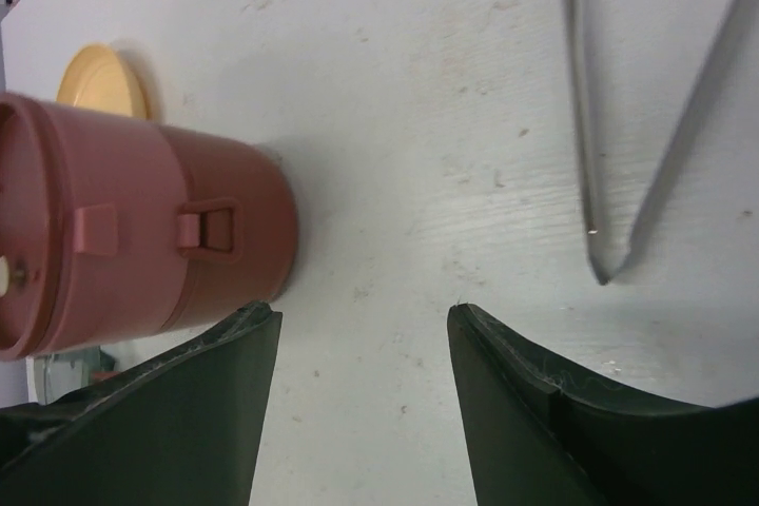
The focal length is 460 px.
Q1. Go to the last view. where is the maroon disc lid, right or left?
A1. left

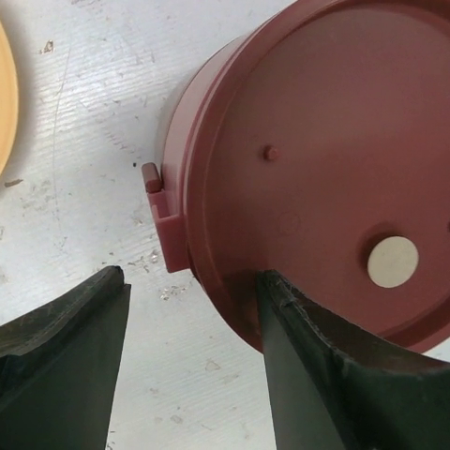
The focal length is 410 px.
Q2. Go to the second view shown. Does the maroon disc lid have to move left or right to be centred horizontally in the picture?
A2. left

